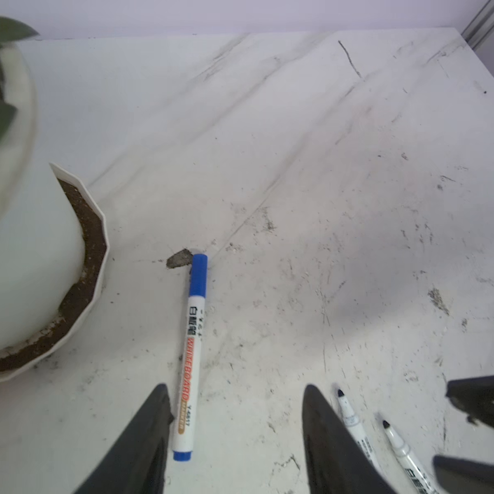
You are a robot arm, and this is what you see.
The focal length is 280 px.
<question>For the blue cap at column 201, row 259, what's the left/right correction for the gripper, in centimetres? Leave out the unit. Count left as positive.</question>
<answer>+3</answer>
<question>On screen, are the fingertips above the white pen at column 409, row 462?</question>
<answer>yes</answer>
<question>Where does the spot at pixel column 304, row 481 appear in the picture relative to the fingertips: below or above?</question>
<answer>below</answer>
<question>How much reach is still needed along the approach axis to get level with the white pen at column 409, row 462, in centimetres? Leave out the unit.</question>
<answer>6</answer>
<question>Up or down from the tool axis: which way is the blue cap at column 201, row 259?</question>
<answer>down</answer>
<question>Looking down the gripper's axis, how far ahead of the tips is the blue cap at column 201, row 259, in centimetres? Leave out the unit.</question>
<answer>14</answer>
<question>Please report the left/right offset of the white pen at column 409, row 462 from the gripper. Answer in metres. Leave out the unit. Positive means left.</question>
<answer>-0.13</answer>
